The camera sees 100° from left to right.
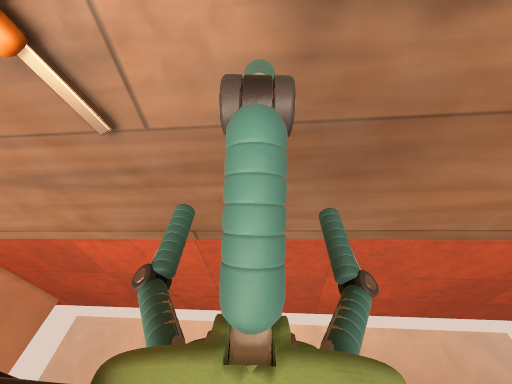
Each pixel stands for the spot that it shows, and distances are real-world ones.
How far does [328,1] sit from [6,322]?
12.466 ft

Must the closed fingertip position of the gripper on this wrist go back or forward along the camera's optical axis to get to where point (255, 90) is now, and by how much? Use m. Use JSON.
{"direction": "back", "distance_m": 0.088}

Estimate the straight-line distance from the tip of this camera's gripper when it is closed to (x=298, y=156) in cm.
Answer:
7.3

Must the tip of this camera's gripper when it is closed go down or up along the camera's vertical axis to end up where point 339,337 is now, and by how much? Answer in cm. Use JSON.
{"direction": "down", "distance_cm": 6.5}

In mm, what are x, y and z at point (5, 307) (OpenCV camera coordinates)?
(-2675, 1234, 2310)

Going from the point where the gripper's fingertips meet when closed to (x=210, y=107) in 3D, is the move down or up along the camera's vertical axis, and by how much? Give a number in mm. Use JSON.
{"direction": "up", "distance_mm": 57}

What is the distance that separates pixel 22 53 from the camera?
5.52 inches

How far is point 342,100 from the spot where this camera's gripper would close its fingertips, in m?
0.088

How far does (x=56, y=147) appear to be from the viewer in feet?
0.655

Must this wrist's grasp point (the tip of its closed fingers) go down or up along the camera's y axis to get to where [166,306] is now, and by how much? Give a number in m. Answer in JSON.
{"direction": "down", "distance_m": 0.060}

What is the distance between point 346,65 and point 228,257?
0.500 ft

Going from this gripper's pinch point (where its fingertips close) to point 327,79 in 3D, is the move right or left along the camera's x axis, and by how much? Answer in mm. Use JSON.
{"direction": "right", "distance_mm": 48}

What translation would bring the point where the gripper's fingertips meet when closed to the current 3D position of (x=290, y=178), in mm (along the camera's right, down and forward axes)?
(32, -5, 76)

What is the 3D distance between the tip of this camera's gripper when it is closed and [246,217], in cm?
9.3

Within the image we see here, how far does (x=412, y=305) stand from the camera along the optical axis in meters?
2.347

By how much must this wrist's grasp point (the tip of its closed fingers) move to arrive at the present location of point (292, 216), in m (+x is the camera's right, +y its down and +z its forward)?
(0.041, 0.036, 0.114)

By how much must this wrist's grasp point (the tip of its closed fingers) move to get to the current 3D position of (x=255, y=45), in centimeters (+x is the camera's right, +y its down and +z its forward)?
(-0.1, -8.5, 0.4)

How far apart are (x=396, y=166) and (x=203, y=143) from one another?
0.172 m

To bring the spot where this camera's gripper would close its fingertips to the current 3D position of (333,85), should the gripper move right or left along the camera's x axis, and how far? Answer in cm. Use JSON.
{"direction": "right", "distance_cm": 5.3}

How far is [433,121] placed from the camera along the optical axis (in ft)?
0.535
